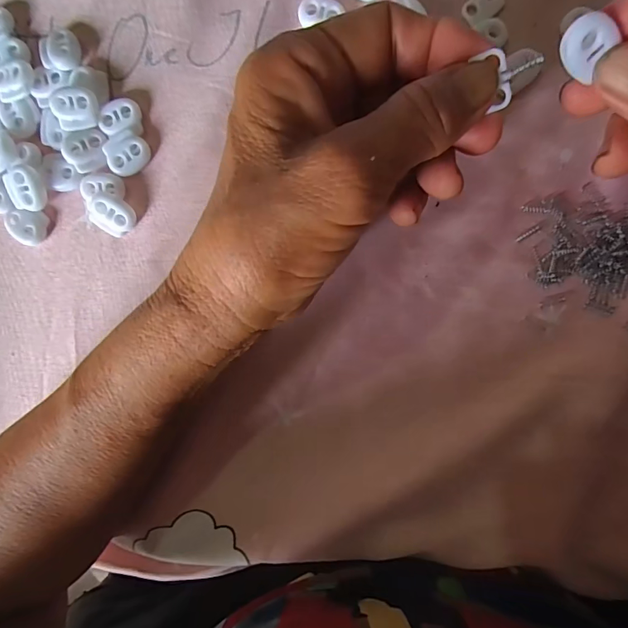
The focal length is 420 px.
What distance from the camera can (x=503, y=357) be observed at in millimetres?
202

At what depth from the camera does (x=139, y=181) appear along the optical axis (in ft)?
0.71

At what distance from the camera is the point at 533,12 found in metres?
0.19

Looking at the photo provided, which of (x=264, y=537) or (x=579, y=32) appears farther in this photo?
(x=264, y=537)

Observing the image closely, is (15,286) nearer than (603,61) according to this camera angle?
No

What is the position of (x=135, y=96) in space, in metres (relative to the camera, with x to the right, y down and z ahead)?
(-0.090, -0.110, 0.212)

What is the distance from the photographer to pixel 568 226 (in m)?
0.20

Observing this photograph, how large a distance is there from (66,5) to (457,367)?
0.878ft

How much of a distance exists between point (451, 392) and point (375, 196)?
0.12m

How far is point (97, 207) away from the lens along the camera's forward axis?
0.21 meters

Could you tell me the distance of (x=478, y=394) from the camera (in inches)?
8.03

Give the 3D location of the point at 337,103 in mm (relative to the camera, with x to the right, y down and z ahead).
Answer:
(8, -70, 140)

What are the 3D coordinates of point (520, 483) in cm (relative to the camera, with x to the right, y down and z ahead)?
(9.9, 8.1, 20.1)

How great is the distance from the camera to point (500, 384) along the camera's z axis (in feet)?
0.66

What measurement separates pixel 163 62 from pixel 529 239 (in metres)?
0.20

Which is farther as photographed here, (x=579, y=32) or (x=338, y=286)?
(x=338, y=286)

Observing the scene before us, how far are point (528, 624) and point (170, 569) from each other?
7.43 inches

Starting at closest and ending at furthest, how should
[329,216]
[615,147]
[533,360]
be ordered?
[329,216], [615,147], [533,360]

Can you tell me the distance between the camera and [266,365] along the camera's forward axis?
0.705ft

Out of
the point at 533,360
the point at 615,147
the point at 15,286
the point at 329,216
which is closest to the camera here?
the point at 329,216

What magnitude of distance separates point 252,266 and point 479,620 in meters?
0.19

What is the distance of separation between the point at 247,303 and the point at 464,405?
12.8cm

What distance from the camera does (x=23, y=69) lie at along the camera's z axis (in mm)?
205
